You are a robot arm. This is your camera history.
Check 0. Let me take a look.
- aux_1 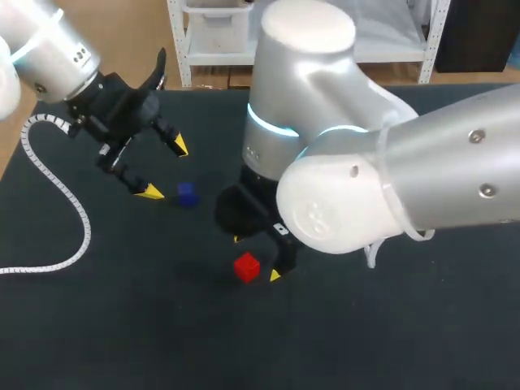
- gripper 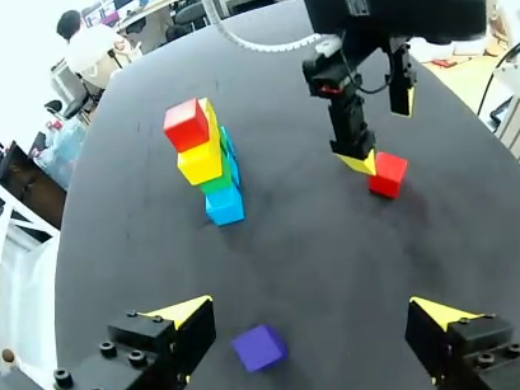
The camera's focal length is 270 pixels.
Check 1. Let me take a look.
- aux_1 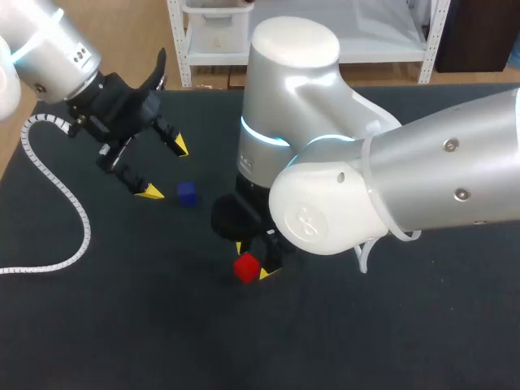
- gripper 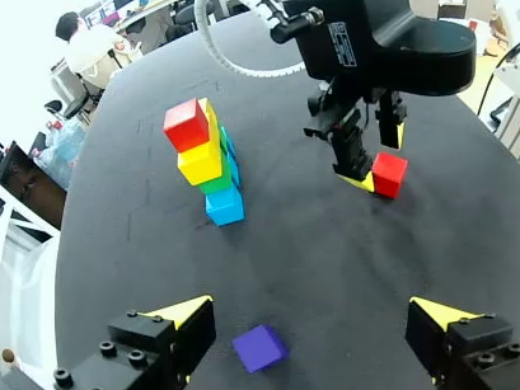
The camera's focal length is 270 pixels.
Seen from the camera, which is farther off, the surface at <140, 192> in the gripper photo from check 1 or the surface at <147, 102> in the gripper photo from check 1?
the surface at <147, 102> in the gripper photo from check 1
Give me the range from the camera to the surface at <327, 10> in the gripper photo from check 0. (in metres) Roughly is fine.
0.13 m
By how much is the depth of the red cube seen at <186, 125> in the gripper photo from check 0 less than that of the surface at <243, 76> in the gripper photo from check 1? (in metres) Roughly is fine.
0.23 m
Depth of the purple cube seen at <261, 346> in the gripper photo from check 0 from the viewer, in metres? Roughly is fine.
0.18 m
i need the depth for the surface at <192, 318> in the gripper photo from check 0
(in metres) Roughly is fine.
0.10 m
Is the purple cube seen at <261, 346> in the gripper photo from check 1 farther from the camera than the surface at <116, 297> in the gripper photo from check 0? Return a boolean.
false
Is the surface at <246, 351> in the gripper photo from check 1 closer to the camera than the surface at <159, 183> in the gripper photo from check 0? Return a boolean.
true
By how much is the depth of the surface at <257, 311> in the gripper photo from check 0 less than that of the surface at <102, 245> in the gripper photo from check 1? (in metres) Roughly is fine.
0.10 m
